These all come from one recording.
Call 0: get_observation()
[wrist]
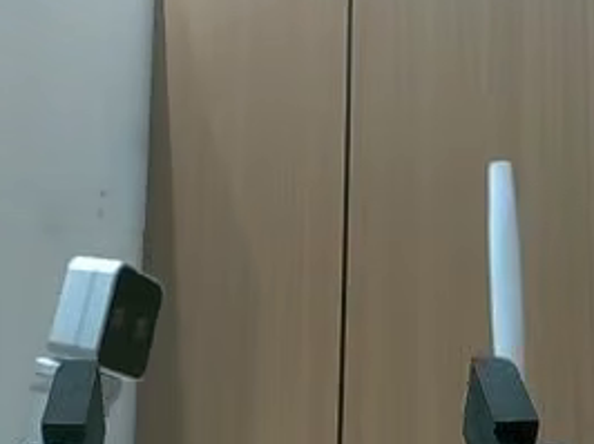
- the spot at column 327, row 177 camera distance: 707 mm
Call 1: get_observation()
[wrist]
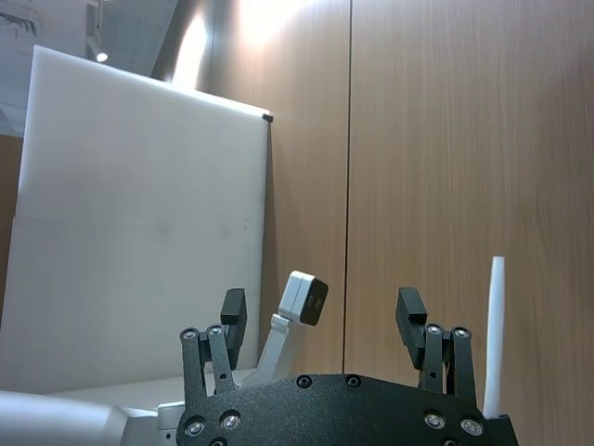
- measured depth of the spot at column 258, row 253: 1018 mm
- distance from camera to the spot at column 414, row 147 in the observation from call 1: 544 mm
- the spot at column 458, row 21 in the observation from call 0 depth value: 590 mm
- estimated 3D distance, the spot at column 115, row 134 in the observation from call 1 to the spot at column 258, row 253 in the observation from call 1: 466 mm
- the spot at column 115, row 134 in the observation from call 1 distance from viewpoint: 860 mm
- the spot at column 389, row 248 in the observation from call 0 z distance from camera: 636 mm
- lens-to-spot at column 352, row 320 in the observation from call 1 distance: 644 mm
